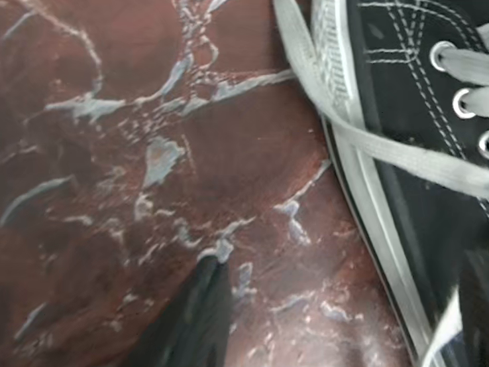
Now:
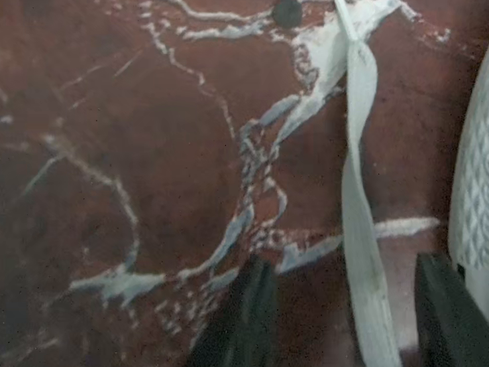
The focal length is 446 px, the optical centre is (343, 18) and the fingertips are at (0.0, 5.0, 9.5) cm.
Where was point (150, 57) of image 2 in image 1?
out of view
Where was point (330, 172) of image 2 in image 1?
[249, 34]
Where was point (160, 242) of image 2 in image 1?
[120, 77]
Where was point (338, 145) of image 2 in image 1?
[255, 15]
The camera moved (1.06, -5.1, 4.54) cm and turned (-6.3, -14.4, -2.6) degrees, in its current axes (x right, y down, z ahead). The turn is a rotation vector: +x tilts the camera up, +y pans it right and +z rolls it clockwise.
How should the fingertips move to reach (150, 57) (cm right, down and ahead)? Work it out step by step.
Same point in image 1: out of view, so can't triangulate
Depth by eye ≈ 11.3 cm
Right of the camera = (x − centre x) × depth / focal length = (150 − 343) × 11.3 / 446 = -4.9 cm
Down from the camera = (y − centre y) × depth / focal length = (57 − 18) × 11.3 / 446 = 1.0 cm
Offset = (right, down, depth) − fingertips = (-4.9, 1.0, 11.3) − (0.0, 5.0, 9.5) = (-4.9, -4.0, 1.8) cm
Would closing now pinch that exact spot? no
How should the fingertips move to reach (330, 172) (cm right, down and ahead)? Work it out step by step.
Same point in image 1: (249, 34)
Lens distortion: small
With the camera's turn undone = (249, 34) rotated by (6.3, 14.4, 2.6) degrees = (363, -17)
Shift in y = -17 − 172 = -189 px
Pixels from centre = -17 − 18 = -35 px
Depth = (focal length × move down − pixels from centre × move ahead) / shift = (446 × (-5.1) − (-35) × 4.54) / (-189) = (-2274.6 − (-158.9)) / (-189) = -2115.7 / (-189) = 11.2 cm
Right of the camera ≈ -0.3 cm
Down from the camera ≈ 3.6 cm
Offset = (right, down, depth) − fingertips = (-0.3, 3.6, 11.2) − (0.0, 5.0, 9.5) = (-0.3, -1.4, 1.7) cm
Would closing now pinch that exact spot? no
